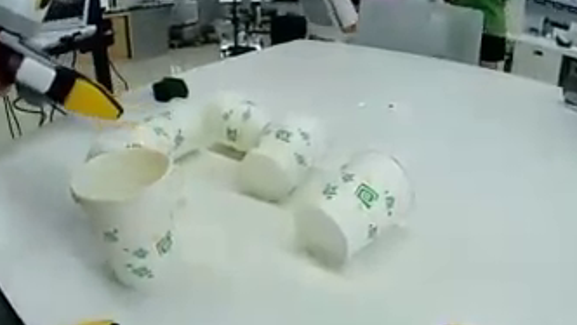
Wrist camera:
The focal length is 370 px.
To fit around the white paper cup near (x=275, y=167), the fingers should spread 5.3 centimetres.
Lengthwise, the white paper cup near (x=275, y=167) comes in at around 9.8 centimetres.
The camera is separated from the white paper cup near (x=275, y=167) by 33.5 centimetres.
